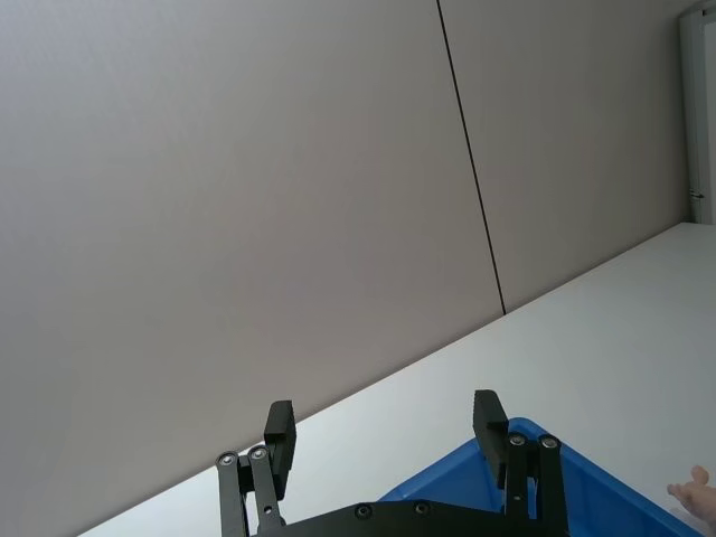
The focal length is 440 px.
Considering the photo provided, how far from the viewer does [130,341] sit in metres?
0.467

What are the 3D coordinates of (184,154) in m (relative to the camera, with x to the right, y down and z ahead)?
(-0.186, -0.114, 0.465)

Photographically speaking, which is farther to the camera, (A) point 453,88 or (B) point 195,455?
(A) point 453,88

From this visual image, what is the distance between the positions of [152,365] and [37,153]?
9.41 inches

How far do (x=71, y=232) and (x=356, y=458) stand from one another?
1.240 feet

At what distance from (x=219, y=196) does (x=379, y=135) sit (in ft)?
0.682

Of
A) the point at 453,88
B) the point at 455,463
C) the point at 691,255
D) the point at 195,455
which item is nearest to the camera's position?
the point at 455,463

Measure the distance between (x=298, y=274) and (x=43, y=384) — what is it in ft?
0.930

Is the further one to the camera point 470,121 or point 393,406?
point 470,121

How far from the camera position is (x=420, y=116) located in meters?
0.565

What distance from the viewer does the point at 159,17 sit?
1.431ft

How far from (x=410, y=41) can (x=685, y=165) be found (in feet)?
1.842

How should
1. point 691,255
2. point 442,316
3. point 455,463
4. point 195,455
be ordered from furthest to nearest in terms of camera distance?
point 691,255 → point 442,316 → point 195,455 → point 455,463

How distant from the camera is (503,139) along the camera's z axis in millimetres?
619

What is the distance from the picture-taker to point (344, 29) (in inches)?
20.06

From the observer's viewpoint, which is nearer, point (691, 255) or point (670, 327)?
point (670, 327)

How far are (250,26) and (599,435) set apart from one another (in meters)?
0.550

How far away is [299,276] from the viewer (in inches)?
21.09

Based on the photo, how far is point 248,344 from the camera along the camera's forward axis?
522 mm

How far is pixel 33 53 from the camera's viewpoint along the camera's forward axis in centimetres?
40.2

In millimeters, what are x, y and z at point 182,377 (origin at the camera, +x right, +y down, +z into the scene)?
(-200, 130, 495)

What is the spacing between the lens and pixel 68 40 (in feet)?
1.349

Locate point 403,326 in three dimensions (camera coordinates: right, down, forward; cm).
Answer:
(6.0, 8.8, 60.8)
